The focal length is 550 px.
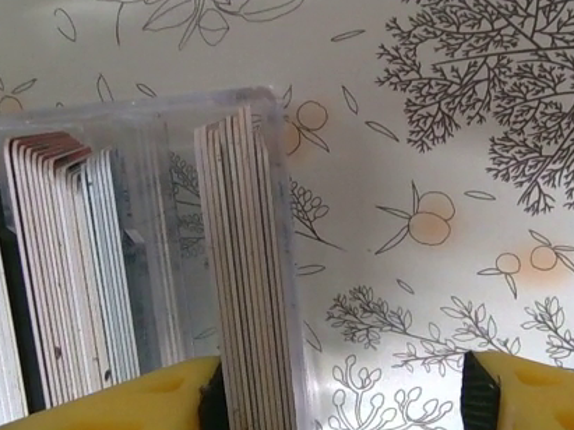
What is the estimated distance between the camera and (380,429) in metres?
0.162

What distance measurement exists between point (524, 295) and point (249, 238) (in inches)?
3.62

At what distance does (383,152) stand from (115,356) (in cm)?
8.1

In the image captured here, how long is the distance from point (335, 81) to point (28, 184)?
79 mm

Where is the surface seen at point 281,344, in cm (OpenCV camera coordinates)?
(-0.1, 1.9, 8.4)

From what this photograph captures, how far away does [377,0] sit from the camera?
0.446ft

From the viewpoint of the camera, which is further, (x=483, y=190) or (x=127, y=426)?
(x=483, y=190)

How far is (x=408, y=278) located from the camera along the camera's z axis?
0.491 ft

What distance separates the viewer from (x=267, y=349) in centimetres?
8.4

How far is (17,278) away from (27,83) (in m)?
0.079

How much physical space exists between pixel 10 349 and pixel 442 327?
104 mm

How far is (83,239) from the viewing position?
99 millimetres

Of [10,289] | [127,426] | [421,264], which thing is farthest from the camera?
[421,264]

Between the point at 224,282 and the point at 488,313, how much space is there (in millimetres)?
89

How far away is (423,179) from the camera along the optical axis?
14.2 cm

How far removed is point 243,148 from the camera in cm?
7.9

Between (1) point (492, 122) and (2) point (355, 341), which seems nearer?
(1) point (492, 122)

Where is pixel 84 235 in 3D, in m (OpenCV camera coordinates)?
(-0.035, 0.003, 0.099)

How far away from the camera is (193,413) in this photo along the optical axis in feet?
0.248

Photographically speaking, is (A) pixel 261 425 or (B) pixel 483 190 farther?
(B) pixel 483 190

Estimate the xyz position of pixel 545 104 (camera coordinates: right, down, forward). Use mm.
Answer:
(65, -28, 129)

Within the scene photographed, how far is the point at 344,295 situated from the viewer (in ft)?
0.514

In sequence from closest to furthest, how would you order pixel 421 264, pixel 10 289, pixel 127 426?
1. pixel 127 426
2. pixel 10 289
3. pixel 421 264
